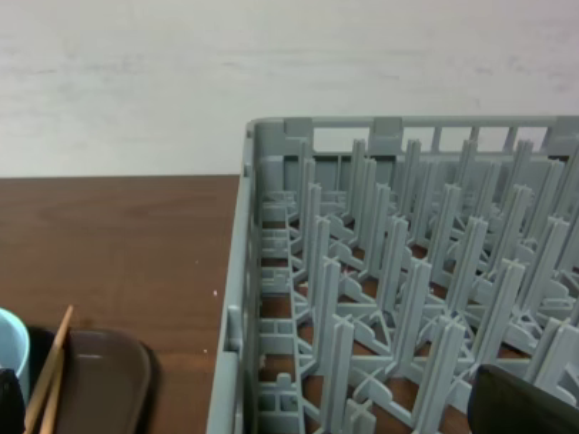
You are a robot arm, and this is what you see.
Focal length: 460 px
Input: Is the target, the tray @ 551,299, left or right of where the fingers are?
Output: right
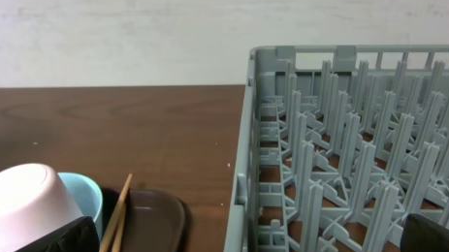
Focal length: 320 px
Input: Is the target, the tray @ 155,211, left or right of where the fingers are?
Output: left
